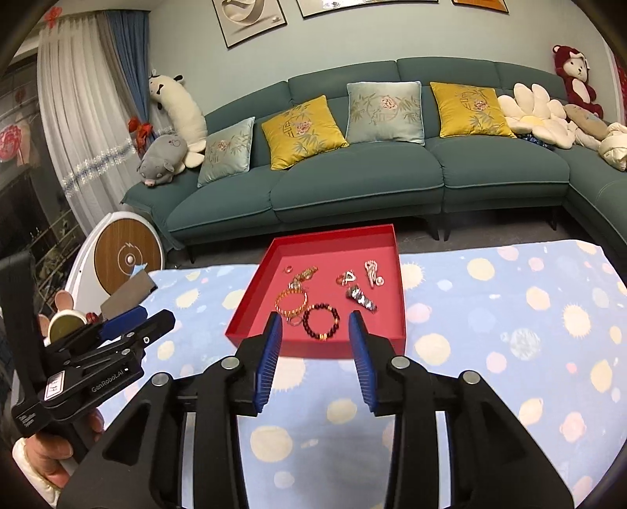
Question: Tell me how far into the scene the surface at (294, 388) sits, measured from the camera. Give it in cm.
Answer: Approximately 27.0 cm

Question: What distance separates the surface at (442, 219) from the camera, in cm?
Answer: Approximately 94.5 cm

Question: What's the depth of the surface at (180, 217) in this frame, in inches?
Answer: Approximately 45.7 in

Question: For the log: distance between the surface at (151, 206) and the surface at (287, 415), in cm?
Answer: Approximately 138.3 cm

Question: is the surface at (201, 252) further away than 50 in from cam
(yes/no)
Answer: Yes

